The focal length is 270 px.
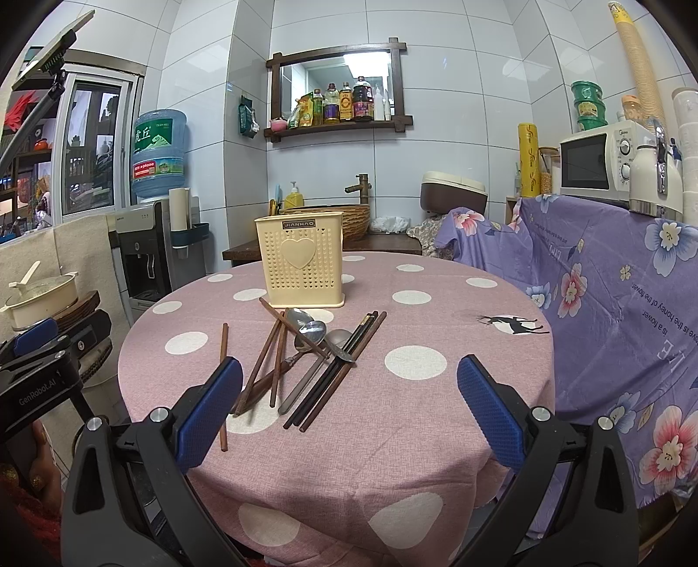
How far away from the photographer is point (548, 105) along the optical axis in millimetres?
817

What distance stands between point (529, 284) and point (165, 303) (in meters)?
1.11

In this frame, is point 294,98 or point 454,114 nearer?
point 454,114

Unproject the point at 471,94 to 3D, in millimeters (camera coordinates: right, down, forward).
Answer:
(634, -974, 1040)

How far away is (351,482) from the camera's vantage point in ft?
0.49

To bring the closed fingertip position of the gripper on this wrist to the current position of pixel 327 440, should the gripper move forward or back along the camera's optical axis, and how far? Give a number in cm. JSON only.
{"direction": "forward", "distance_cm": 6.0}

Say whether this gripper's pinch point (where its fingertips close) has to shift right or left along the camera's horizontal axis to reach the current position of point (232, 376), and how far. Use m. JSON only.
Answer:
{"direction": "left", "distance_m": 0.048}

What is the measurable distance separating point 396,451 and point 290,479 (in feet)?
0.27

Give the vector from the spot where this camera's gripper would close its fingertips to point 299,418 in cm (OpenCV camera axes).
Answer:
(-4.5, 8.4, 8.1)

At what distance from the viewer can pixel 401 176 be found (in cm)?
125.8

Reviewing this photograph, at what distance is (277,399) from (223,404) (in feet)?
0.56

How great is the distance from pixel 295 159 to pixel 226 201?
47.8 cm

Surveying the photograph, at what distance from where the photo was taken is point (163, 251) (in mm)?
863

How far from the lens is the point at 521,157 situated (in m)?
0.95

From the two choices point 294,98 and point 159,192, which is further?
point 294,98

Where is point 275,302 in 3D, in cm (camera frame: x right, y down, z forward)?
(-13.0, 3.7, 45.7)

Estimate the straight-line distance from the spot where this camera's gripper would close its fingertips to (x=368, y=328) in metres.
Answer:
0.24

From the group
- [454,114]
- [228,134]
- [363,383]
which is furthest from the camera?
[454,114]

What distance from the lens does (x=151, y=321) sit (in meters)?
0.40

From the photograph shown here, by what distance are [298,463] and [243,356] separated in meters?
0.18

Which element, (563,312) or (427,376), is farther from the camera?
(563,312)

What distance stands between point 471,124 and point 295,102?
3.160ft

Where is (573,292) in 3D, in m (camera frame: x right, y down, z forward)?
(0.630, 0.032, 0.560)

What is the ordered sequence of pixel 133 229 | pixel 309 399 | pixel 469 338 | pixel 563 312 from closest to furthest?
pixel 309 399 → pixel 469 338 → pixel 563 312 → pixel 133 229

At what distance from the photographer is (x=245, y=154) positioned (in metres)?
1.13

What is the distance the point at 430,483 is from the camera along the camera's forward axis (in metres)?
0.15

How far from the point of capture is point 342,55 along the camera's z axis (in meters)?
1.06
